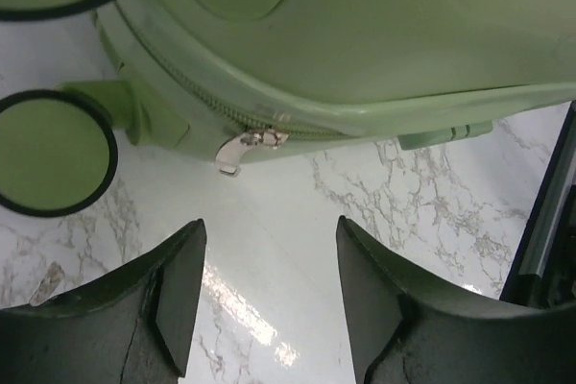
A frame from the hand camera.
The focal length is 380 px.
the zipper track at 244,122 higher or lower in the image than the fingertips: higher
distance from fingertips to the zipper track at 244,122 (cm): 4.3
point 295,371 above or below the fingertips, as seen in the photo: below
